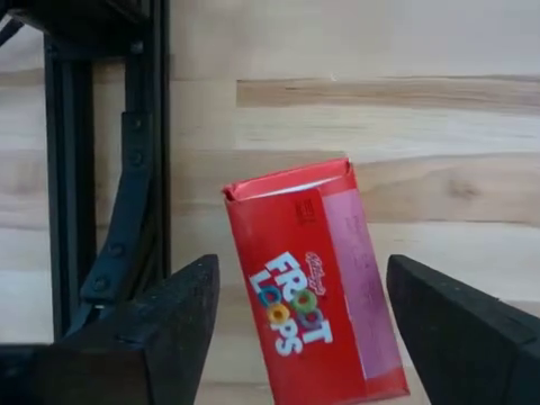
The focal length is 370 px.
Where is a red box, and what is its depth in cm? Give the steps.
Location: (329, 344)
Opposite edges: (251, 306), (378, 274)
Size in the image = sqrt((378 - 251)**2 + (306 - 274)**2) = 131 px
True size ~ 4.0 cm
Distance from the camera = focal length * true size / size in the image = 370 * 4.0 / 131 = 11.3 cm
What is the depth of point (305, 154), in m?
0.228
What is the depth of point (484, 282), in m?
0.221
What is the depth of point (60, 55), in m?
0.218
